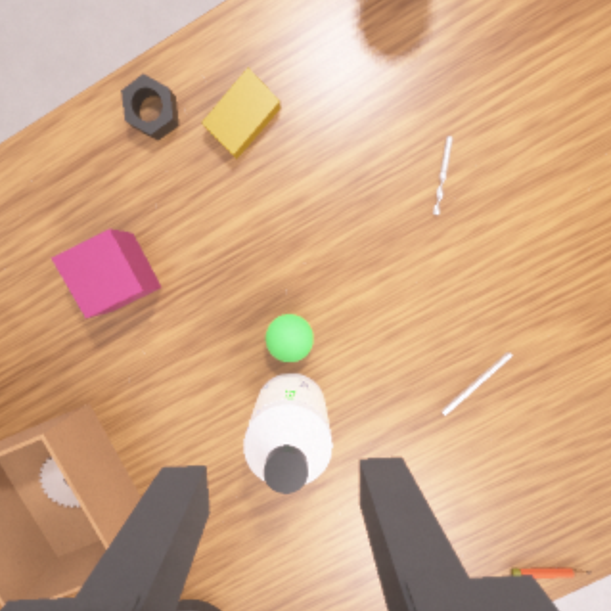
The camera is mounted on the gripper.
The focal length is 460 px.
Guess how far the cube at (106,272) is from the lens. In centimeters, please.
Roughly 37.2 centimetres
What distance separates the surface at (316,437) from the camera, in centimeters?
Roughly 32.2 centimetres
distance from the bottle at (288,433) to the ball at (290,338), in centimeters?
Roughly 9.7 centimetres
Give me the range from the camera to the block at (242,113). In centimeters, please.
Roughly 39.6 centimetres
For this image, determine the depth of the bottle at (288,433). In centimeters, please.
Roughly 31.3 centimetres
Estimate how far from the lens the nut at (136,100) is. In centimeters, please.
Roughly 40.3 centimetres
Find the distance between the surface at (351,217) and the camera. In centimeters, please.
Roughly 42.2 centimetres
